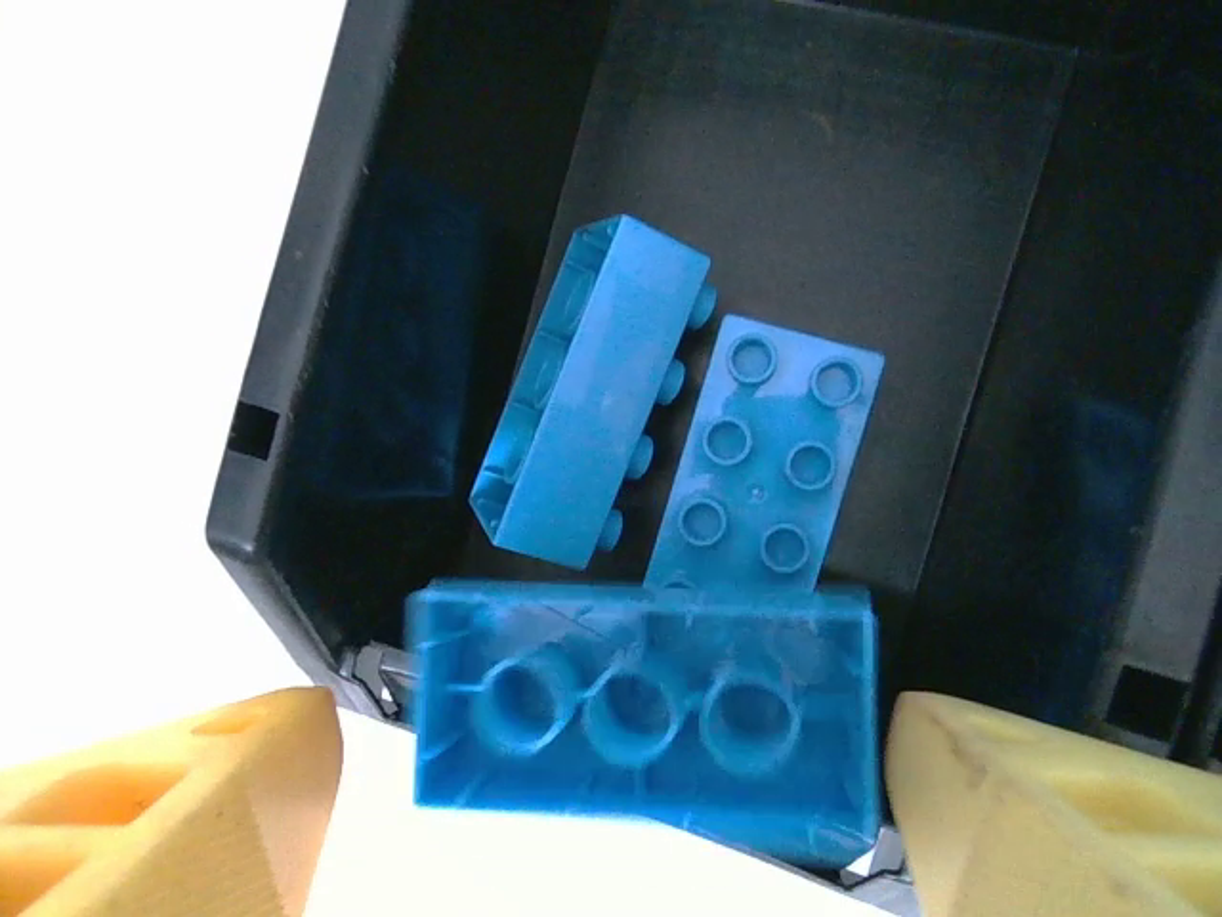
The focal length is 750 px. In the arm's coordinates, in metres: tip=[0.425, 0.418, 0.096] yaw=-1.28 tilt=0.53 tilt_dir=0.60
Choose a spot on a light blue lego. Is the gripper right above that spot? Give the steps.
Light blue lego: at (650, 717)
Spot straight below the gripper: (618, 726)
Offset right in the picture: about 0.005 m
Offset up in the picture: about 0.003 m
Picture right, in the arm's axes = (cos(yaw), sin(yaw)) = (cos(-1.28), sin(-1.28)) = (0.287, -0.958)
Picture up, in the arm's axes = (-sin(yaw), cos(yaw)) = (0.958, 0.287)
Move = offset right * picture right + offset up * picture up = 0.005 * (0.287, -0.958) + 0.003 * (0.958, 0.287) = (0.004, -0.004) m
Goal = tip + move = (0.425, 0.418) + (0.004, -0.004) = (0.429, 0.414) m
Length of the move = sqrt(0.004^2 + (-0.004)^2) = 0.006 m
Lined up (within 0.02 m)? 0.006 < 0.02, so yes
